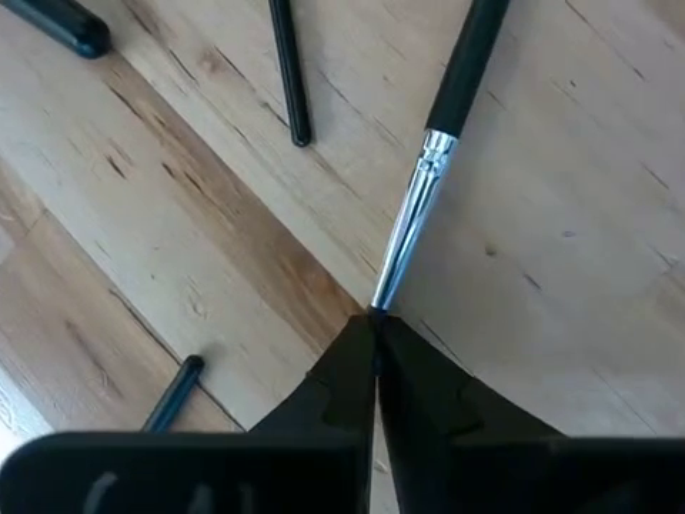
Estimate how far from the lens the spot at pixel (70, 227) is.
approx. 0.118 m
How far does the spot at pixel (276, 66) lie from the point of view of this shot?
approx. 0.105 m
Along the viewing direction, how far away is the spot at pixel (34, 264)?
approx. 0.120 m
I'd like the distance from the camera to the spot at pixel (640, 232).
approx. 0.094 m
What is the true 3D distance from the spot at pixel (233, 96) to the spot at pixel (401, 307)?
approx. 0.062 m
